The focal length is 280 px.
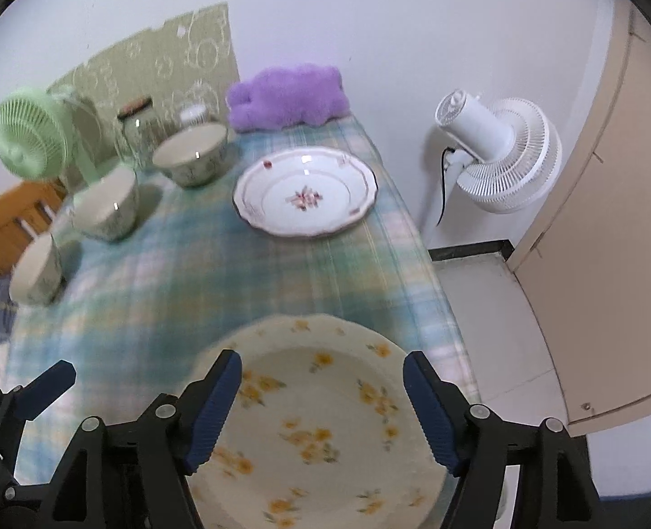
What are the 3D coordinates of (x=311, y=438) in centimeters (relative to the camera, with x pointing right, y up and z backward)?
(-1.1, -13.6, -18.8)

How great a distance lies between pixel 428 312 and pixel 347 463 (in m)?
0.16

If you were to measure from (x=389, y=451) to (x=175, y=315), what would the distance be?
25.1 cm

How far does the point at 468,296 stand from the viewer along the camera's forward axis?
107.9 centimetres

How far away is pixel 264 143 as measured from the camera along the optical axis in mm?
462

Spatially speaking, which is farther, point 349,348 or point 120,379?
point 120,379

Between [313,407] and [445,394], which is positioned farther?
[313,407]

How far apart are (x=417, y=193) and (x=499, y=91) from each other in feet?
1.37

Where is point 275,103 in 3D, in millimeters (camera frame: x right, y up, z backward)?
(-89, 296, -443)

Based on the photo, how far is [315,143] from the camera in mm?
449

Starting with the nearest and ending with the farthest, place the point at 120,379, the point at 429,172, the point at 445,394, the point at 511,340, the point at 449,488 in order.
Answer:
the point at 445,394 < the point at 449,488 < the point at 120,379 < the point at 429,172 < the point at 511,340

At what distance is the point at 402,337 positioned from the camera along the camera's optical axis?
9.85 inches

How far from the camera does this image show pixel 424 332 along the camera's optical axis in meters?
0.25

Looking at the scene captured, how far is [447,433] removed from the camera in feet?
0.22

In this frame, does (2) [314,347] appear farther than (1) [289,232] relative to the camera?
No

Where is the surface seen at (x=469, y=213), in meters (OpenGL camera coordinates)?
(0.545, 0.202, -0.947)

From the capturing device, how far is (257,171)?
362 mm

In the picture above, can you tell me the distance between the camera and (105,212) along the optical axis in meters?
0.34

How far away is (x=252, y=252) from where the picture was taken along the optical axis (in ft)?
1.04

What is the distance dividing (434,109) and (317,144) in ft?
1.20

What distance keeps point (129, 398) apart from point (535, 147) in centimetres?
72.9

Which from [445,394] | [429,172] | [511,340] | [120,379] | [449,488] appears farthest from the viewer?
[511,340]

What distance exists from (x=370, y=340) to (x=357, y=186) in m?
0.21
